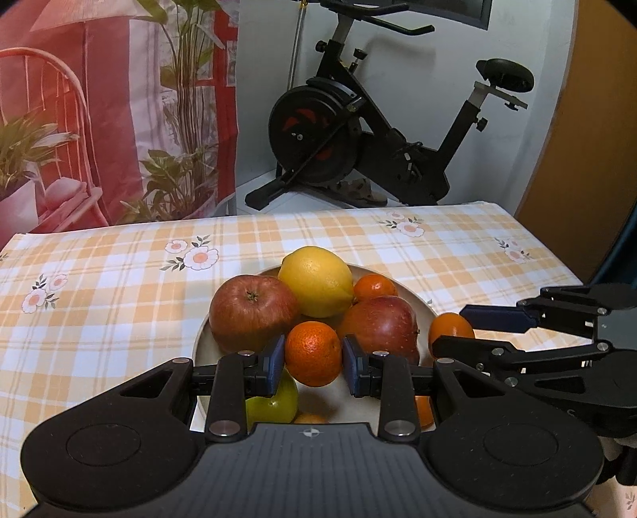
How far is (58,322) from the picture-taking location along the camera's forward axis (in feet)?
0.69

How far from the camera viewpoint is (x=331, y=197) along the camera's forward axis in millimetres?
1398

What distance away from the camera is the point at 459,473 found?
1.65 inches

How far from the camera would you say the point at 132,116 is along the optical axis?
0.49 meters

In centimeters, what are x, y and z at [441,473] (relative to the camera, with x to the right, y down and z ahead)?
(2.5, 3.9, 4.3)

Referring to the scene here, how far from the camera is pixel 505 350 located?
0.429ft

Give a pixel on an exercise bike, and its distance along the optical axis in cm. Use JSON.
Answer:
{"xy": [378, 131], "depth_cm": 104.7}

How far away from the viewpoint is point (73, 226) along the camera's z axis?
0.44 meters

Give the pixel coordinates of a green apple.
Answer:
[274,402]

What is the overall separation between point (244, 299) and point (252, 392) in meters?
0.09

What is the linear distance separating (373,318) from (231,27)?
0.87 metres

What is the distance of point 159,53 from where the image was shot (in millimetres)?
461

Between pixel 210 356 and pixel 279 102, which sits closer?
pixel 210 356

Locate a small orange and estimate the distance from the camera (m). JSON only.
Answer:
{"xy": [314, 354], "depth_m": 0.142}

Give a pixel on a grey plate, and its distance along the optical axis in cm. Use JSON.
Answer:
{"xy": [428, 309], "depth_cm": 24.0}

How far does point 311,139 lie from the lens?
120.2 centimetres

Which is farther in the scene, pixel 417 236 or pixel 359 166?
pixel 359 166

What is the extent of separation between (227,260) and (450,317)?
0.724ft

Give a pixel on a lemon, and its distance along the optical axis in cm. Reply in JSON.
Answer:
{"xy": [316, 281], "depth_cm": 22.3}

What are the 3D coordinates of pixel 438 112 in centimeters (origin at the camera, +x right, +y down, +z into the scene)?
(55.9, -69.5, 109.0)

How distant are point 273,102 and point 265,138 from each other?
0.650ft

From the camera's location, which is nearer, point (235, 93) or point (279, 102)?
point (235, 93)
